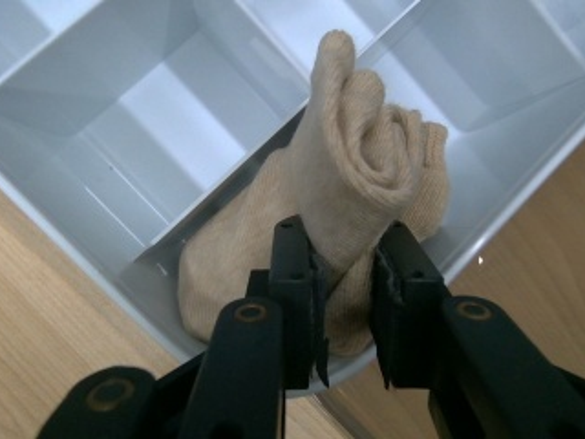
Question: Tell which is farther away: the surface at (286,249) or the surface at (428,90).
Options: the surface at (286,249) | the surface at (428,90)
Answer: the surface at (428,90)

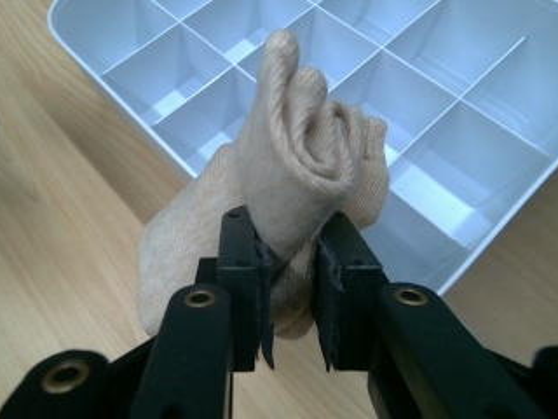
Question: Tell which is farther away: the white tray located at (490,70) or the surface at (389,151).
Options: the surface at (389,151) | the white tray located at (490,70)
Answer: the surface at (389,151)

